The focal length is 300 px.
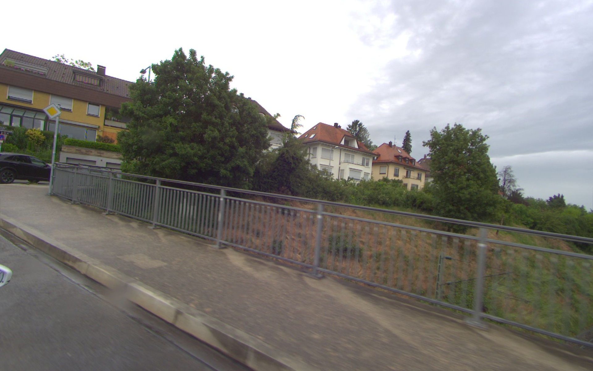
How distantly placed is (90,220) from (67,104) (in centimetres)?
3394

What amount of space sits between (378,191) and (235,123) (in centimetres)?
2088

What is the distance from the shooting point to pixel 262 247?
20050 mm

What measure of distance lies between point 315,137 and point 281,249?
129ft

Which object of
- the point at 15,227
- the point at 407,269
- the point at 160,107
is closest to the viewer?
the point at 15,227

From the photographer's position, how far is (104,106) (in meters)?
35.1

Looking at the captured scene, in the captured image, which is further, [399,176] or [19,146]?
[399,176]

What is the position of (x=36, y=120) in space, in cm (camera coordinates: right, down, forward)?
(-2619, -711, 3056)

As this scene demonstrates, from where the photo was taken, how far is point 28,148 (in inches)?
1113

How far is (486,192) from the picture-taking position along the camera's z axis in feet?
97.6

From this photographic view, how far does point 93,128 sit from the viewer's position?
34543 mm

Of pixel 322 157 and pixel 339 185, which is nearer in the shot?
pixel 339 185

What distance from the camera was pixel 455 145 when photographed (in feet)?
104

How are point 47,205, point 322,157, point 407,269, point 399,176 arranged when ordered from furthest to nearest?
point 399,176, point 322,157, point 407,269, point 47,205

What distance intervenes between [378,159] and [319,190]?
155 ft

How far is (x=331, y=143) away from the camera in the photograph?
5587 centimetres

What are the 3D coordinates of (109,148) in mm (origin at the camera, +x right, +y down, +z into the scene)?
(-18869, -4359, 30560)

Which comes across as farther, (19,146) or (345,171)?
(345,171)

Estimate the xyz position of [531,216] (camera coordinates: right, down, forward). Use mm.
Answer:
(44563, 4172, 58076)

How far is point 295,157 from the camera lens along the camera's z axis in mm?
23749

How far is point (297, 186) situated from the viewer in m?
26.3

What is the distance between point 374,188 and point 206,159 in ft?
69.1

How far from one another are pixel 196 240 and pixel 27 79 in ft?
94.6
